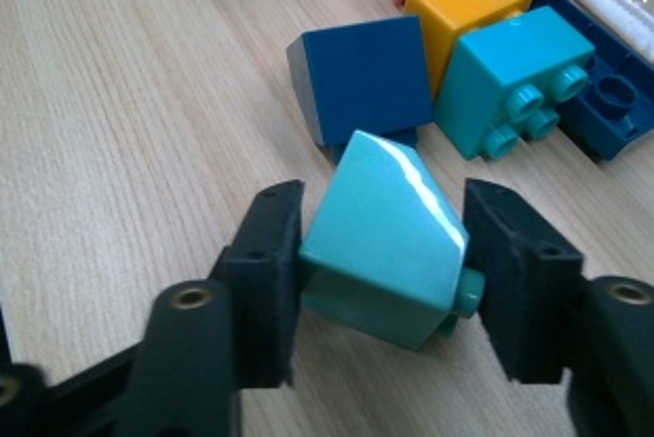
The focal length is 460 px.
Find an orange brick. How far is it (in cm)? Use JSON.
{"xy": [469, 1], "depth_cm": 12.5}
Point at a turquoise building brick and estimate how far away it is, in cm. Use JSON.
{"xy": [385, 237], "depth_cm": 7.1}
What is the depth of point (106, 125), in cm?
13.3
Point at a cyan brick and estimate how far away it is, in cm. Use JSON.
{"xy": [520, 72], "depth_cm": 11.1}
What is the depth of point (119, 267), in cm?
11.1
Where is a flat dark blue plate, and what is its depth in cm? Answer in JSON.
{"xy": [625, 106], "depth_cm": 13.3}
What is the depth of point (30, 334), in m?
0.102
